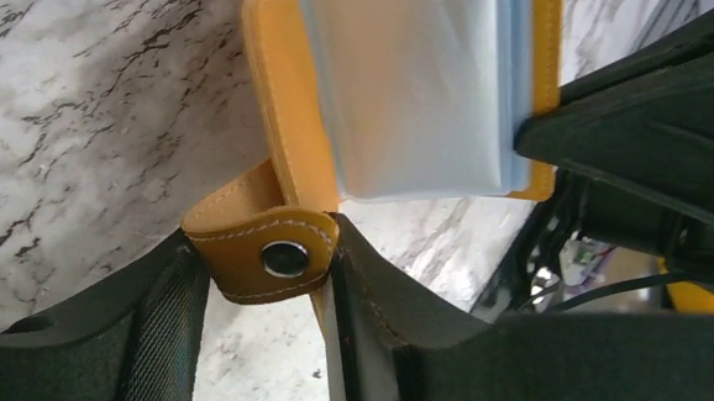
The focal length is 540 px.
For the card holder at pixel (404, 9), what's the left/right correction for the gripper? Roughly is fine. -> 4 cm to the right
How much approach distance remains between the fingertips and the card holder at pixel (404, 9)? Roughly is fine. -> roughly 5 cm
